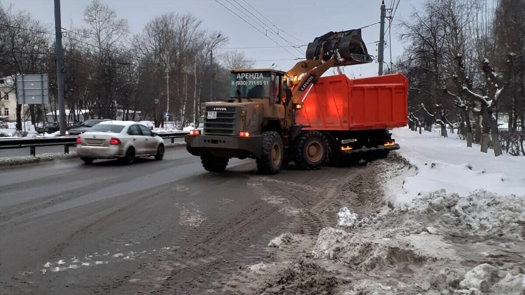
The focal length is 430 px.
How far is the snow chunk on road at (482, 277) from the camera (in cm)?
385.7
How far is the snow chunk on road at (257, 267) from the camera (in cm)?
494.1
